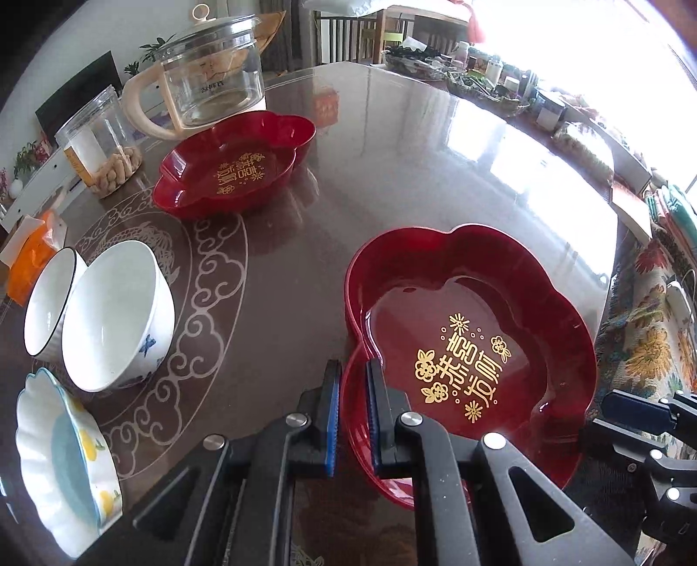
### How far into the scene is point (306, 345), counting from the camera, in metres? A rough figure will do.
0.18 m.

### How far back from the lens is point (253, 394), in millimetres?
161 mm.

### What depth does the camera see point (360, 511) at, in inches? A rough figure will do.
5 in.

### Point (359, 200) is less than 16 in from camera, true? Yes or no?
Yes.

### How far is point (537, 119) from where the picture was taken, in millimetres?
499 mm.

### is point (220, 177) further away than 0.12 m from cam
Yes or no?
Yes.

